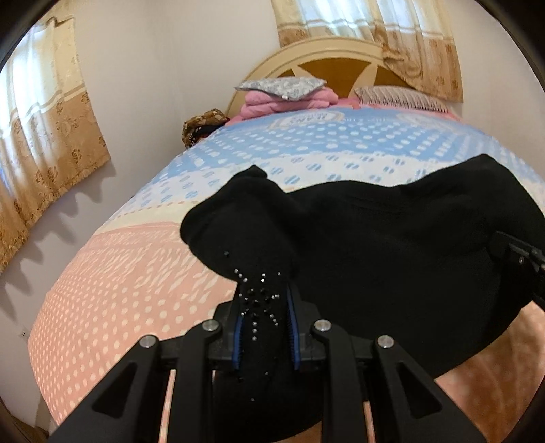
Q1. When you look at this picture and think about how far things are from the camera, which would you say is nearer, the spot at [336, 68] or the spot at [409, 109]?
A1. the spot at [409, 109]

Q2. When you look at this picture and think about how far things are from the camera, which would you say is nearer, the spot at [174, 334] or the spot at [224, 356]?
A2. the spot at [224, 356]

Q3. When you look at this picture and think about how far things are from the camera, which would you say is nearer, the spot at [113, 355] or the spot at [426, 124]?
A3. the spot at [113, 355]

Q4. what is distance of the spot at [183, 168] to the camera
A4. 21.5 inches

Q5. Estimate the true distance between the spot at [183, 168] and the spot at [336, 68].
A5. 53.6 inches

